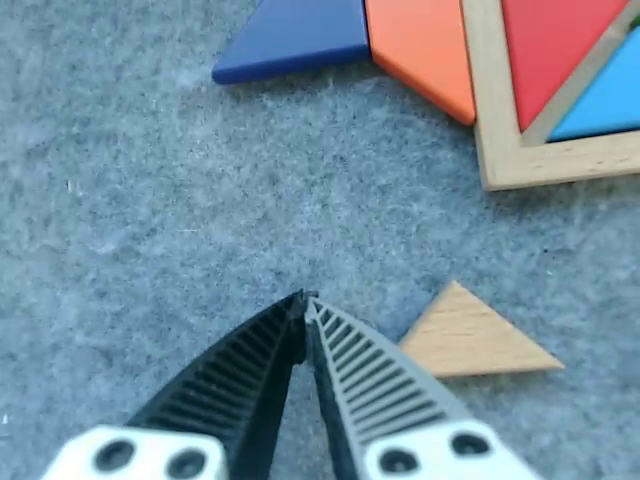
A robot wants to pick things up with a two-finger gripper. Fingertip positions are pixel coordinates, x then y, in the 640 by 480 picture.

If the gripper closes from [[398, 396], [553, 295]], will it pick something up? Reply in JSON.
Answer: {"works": true}

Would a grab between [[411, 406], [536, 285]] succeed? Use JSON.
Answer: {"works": true}

